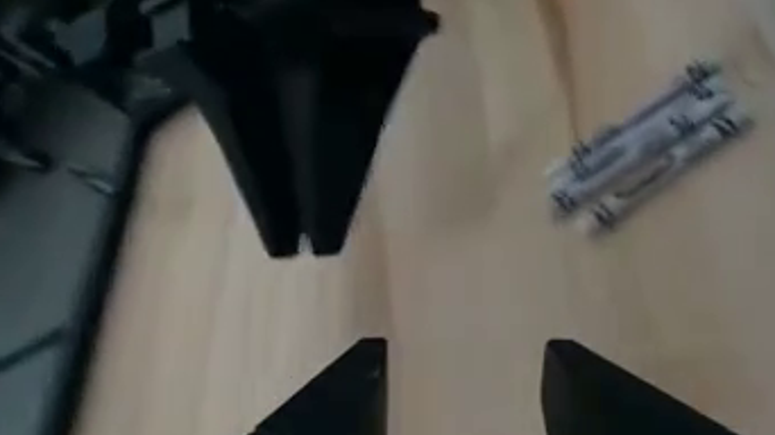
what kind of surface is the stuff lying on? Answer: It's a light wooden surface.
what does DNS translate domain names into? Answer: IP addresses
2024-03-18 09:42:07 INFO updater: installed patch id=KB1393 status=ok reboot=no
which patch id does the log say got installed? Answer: The installed patch id is KB1393.
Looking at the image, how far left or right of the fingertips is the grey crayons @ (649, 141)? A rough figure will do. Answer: 96 mm to the right
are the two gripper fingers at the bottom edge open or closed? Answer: They're open, with a gap between them.
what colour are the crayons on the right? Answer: They're grey with dark markings.
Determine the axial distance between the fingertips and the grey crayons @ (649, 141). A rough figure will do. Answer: 222 mm
